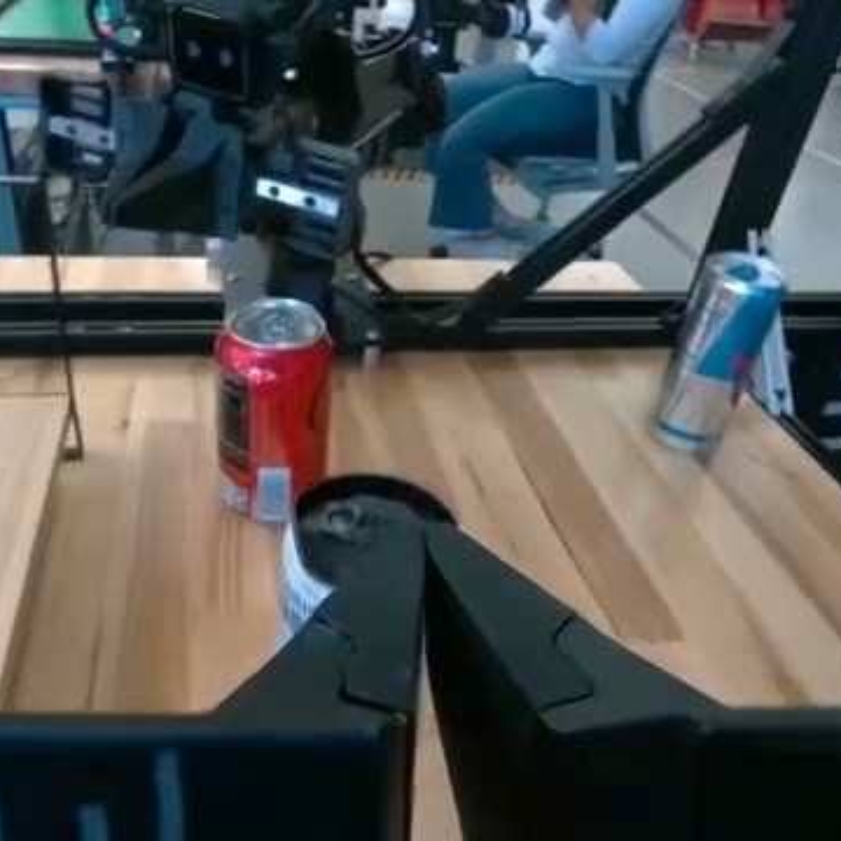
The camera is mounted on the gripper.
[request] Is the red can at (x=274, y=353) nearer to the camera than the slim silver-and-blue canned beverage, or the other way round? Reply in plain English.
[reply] Looks like the red can.
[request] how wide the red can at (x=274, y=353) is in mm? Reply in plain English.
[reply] About 60 millimetres.
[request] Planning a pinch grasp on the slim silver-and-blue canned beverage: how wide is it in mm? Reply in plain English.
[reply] Something like 50 millimetres.
